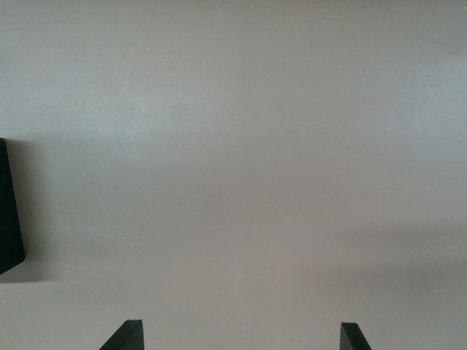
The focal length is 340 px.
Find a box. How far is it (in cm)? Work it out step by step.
Position in the image: (2, 217)
Endpoints: (6, 151), (6, 271)
Apparent size = 271 - 151 = 120 px
True size: about 20.5 cm
Depth = focal length * true size / apparent size = 340 * 20.5 / 120 = 58.1 cm
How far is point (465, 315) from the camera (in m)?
0.615
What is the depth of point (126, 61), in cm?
54.9
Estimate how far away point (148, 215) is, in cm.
58.9
